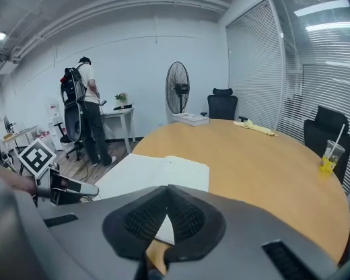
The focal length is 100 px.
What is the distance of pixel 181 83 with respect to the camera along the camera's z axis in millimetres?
1393

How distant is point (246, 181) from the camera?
0.238 metres

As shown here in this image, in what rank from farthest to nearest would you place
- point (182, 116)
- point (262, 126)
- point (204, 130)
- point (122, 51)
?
point (122, 51)
point (262, 126)
point (182, 116)
point (204, 130)

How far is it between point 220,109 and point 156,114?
3.927 ft

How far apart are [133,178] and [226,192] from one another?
9.42 inches

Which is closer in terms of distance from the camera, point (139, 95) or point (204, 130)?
point (204, 130)

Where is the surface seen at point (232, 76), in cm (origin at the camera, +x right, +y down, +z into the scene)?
(107.4, -114.9, 153.8)

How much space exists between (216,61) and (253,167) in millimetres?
2224

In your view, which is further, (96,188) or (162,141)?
(162,141)

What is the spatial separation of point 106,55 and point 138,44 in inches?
27.06

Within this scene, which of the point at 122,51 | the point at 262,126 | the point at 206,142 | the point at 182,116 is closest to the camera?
the point at 206,142

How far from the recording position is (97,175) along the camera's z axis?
1166mm

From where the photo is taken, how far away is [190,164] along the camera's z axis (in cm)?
29.0

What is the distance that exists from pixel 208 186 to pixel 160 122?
1.959 metres

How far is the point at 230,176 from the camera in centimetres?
26.0

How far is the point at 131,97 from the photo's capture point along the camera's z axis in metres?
1.776

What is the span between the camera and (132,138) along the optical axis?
211.9 cm

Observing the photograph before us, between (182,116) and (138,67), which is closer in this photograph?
(182,116)

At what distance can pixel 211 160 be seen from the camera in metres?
0.335

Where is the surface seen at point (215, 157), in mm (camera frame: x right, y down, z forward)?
(141, 63, 346)

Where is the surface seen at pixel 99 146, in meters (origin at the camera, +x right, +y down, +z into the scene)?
(-1.051, 0.110, 1.204)

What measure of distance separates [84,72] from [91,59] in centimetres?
113.5

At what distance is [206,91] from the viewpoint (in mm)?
1882
